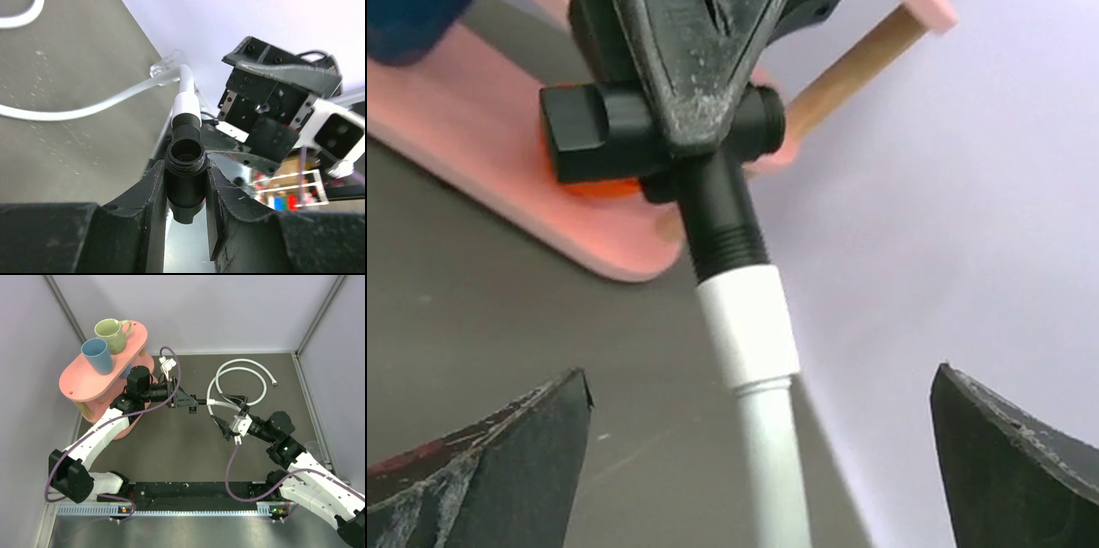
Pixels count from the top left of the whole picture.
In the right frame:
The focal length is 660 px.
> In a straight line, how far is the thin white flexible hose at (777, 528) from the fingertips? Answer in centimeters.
3.5
